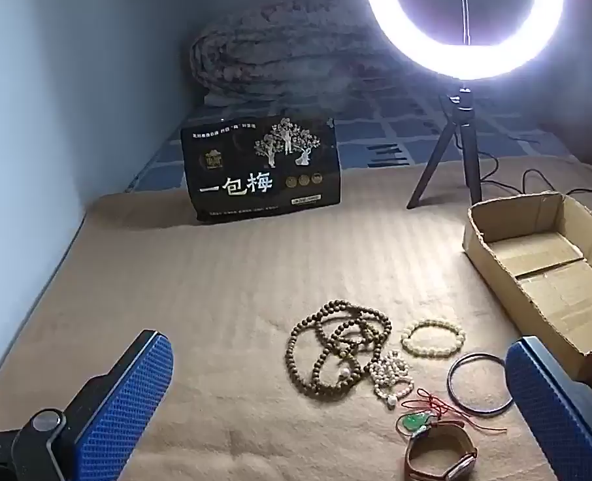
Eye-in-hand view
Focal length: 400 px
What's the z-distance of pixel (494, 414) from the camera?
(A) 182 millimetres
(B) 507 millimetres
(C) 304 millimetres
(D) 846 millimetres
C
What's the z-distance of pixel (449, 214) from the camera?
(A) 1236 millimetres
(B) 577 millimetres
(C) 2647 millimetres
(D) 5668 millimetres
B
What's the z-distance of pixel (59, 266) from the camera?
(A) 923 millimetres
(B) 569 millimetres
B
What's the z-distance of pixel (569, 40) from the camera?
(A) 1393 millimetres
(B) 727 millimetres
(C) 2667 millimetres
A
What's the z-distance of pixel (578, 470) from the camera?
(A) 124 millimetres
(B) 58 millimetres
B
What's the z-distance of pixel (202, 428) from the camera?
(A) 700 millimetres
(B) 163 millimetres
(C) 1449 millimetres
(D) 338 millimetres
D
